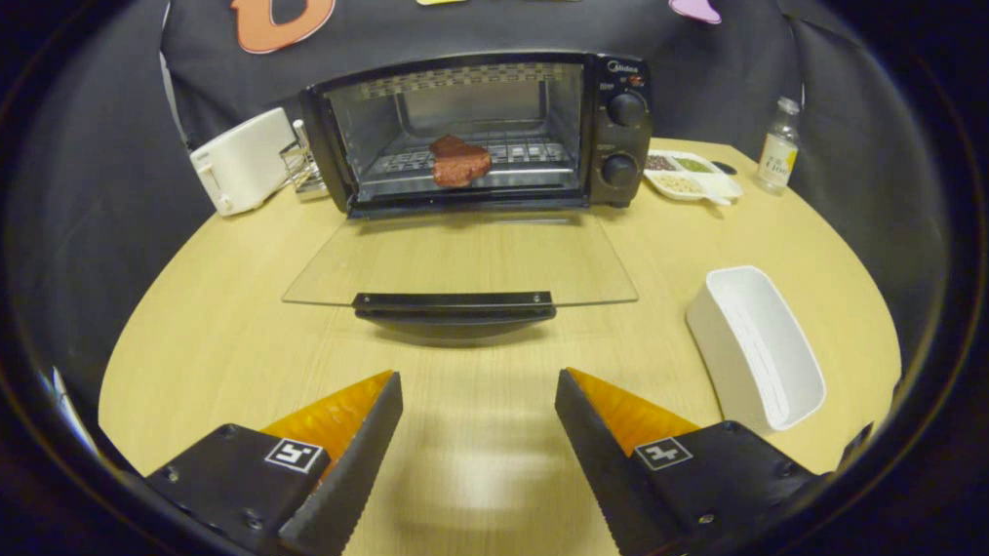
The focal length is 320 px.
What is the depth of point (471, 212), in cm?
36.3
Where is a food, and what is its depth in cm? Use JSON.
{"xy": [460, 160], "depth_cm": 32.0}
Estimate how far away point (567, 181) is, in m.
0.334
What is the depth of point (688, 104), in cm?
55.1
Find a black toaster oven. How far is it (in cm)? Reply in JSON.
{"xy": [556, 165], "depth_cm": 34.5}
